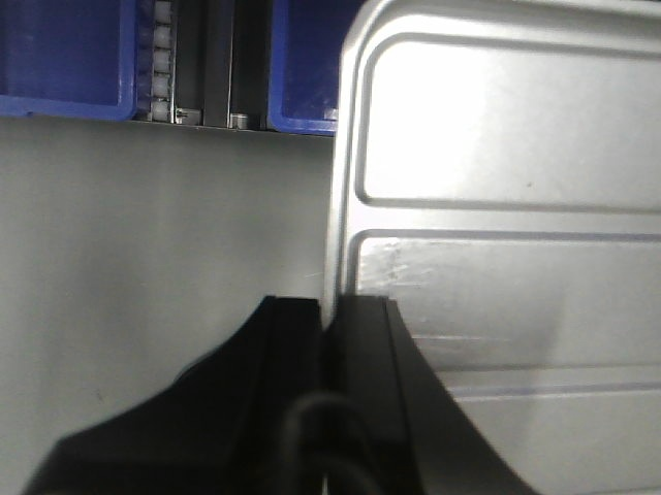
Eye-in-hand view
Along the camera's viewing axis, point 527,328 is 14.5cm out.
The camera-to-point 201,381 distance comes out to 7.7cm.
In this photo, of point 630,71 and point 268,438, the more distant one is point 630,71.
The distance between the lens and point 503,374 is 14.7cm.
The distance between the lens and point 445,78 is 12.7cm.
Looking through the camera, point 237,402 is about 7.1cm away.
